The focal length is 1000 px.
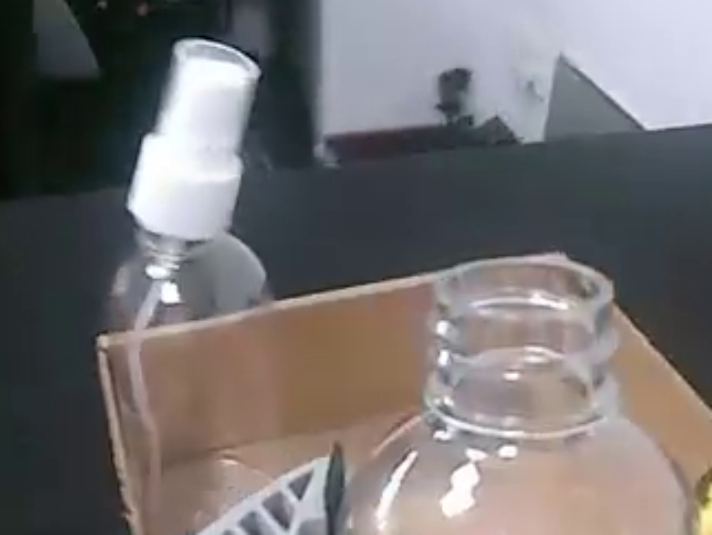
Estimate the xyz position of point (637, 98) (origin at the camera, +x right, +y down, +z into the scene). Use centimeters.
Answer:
(35.4, -21.4, 124.6)

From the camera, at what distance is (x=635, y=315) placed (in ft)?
1.343

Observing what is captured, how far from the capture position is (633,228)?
1.532 ft

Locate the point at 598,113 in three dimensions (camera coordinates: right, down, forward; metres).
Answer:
(0.327, -0.209, 1.345)

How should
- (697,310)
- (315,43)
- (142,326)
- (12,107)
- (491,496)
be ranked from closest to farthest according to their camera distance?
1. (491,496)
2. (142,326)
3. (697,310)
4. (12,107)
5. (315,43)

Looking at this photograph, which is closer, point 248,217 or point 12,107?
point 248,217

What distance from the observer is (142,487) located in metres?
0.282

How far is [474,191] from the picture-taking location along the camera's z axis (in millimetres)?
494

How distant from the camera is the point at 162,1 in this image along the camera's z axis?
174.1cm

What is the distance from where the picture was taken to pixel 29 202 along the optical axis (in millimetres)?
480

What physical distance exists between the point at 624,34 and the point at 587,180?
2.697 feet

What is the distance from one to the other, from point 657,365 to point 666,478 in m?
0.218

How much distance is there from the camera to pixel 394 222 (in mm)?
468

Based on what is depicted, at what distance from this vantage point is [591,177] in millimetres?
506

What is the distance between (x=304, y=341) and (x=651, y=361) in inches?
4.48

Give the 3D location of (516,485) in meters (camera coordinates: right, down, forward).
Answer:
(0.017, 0.024, 0.107)

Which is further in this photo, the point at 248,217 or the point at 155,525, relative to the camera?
the point at 248,217

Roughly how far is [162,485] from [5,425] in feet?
0.308

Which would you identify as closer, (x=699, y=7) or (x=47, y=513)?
(x=47, y=513)

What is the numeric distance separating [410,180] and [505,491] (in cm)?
40.1

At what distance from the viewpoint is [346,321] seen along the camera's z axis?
32.6 cm

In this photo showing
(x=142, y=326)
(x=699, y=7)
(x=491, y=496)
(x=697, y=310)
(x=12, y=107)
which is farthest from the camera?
(x=699, y=7)

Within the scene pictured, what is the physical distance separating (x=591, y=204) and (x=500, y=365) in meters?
0.390
